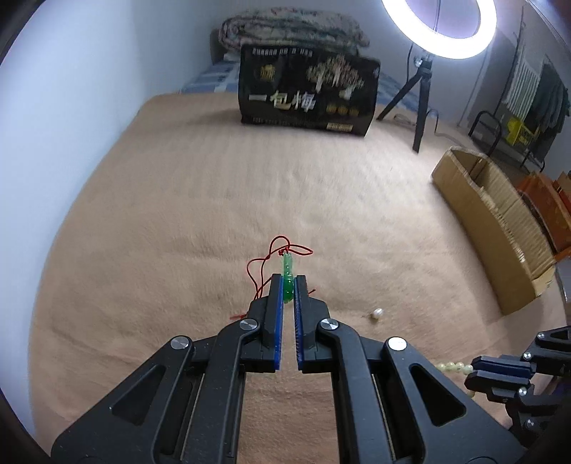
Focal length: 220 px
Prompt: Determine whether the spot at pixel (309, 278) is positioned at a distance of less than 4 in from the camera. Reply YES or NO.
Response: NO

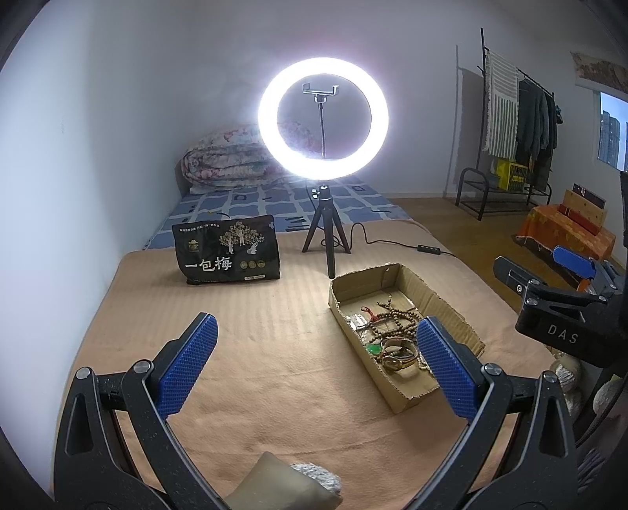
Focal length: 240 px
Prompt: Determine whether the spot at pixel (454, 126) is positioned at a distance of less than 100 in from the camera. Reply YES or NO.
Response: YES

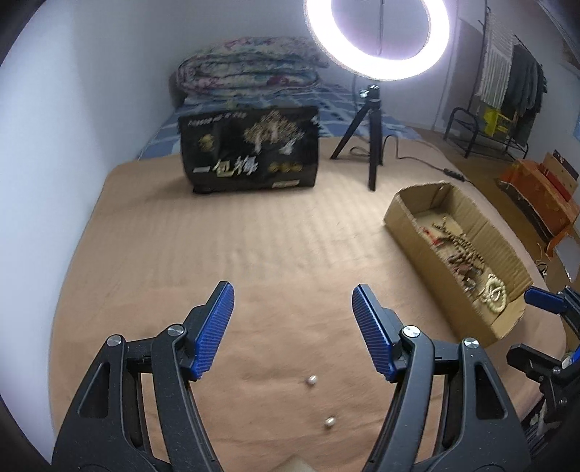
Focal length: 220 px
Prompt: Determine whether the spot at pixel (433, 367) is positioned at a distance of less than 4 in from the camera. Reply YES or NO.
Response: YES

